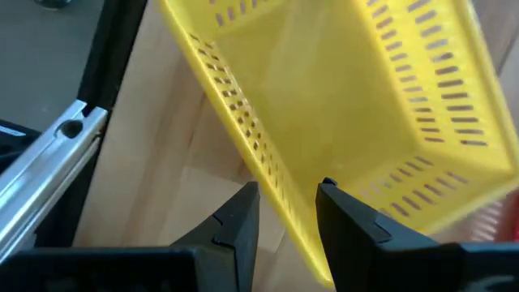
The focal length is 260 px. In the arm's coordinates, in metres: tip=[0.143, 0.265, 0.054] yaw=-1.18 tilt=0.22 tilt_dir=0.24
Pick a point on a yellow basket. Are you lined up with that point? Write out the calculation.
Yellow basket: pixel (350, 83)
Where the gripper would land: (278, 165)
Offset right in the picture: about 0.049 m
Offset up in the picture: about 0.050 m
Picture right, in the arm's axes = (cos(yaw), sin(yaw)) = (cos(-1.18), sin(-1.18)) = (0.381, -0.925)
Picture up, in the arm's axes = (-sin(yaw), cos(yaw)) = (0.925, 0.381)
Move = offset right * picture right + offset up * picture up = 0.049 * (0.381, -0.925) + 0.050 * (0.925, 0.381) = (0.065, -0.026) m
New position = tip + move = (0.143, 0.265) + (0.065, -0.026) = (0.208, 0.239) m
Distance to move = sqrt(0.065^2 + (-0.026)^2) = 0.070 m
Lined up (within 0.02 m)? 0.070 >= 0.02, so no
